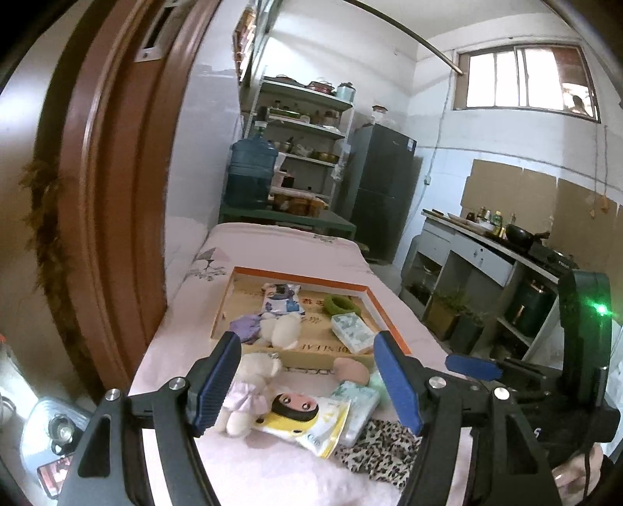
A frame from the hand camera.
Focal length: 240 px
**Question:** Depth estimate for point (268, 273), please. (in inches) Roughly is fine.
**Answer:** Around 19 in.

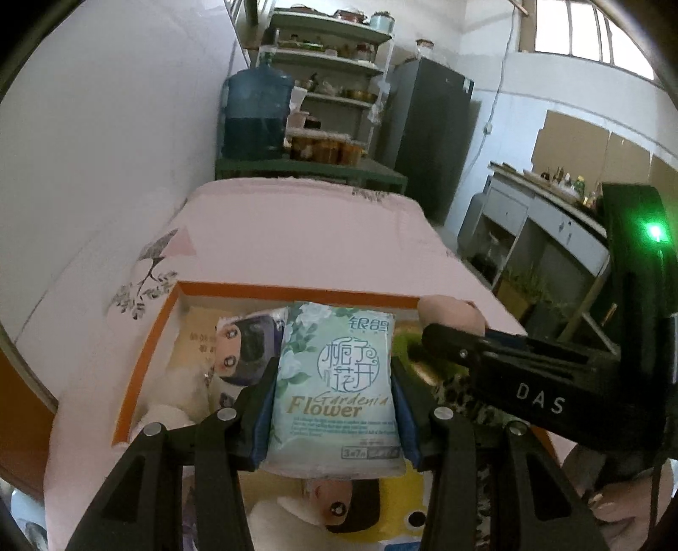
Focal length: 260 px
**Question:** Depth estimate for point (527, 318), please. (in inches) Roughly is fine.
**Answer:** Around 43 in.

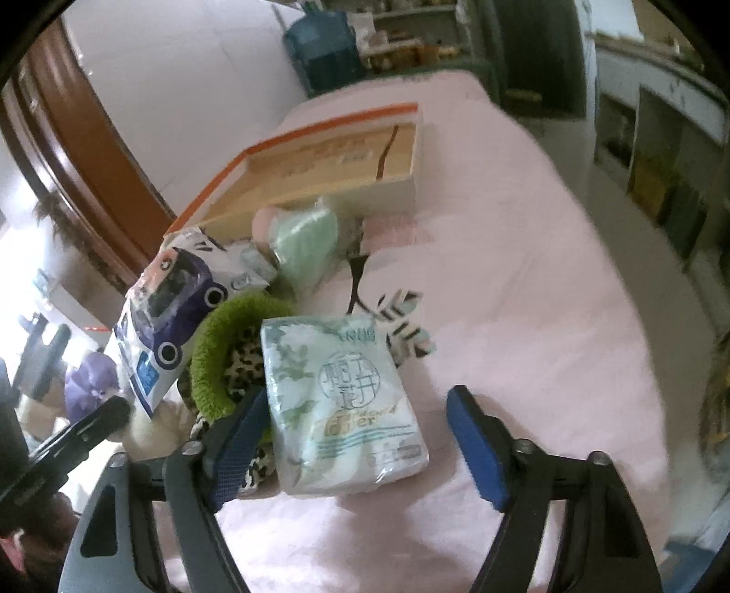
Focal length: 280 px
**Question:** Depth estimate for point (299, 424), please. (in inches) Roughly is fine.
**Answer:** Around 3 in.

